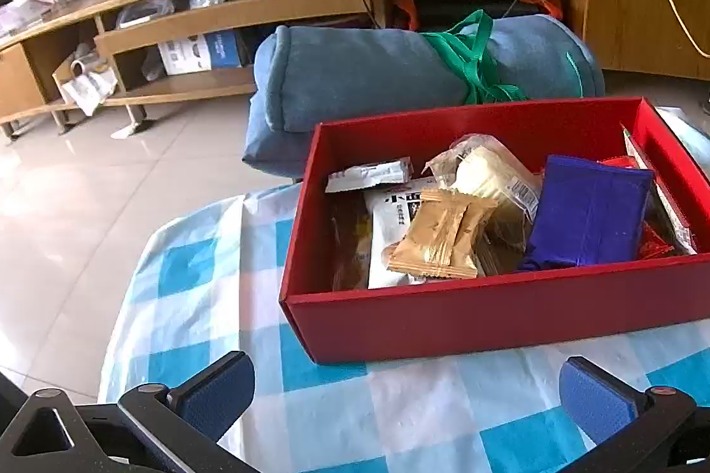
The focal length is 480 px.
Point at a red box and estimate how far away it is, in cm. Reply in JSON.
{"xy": [514, 312], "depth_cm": 26.5}
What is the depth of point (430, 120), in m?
0.376
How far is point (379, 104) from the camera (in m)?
0.406
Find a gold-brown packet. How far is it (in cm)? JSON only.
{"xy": [442, 235], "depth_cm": 27.9}
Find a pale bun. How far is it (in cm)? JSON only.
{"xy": [485, 168], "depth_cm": 31.4}
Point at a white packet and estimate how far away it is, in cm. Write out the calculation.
Pixel: (370, 176)
Opposite edges: (326, 184), (412, 169)
Apparent span = √((412 − 326)² + (184 − 169)²) = 87 px
Actual span ≈ 6.4 cm
Distance from the camera = focal length × actual span / apparent span = 480 × 6.4 / 87 = 35.3 cm
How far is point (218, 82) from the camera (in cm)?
99.1
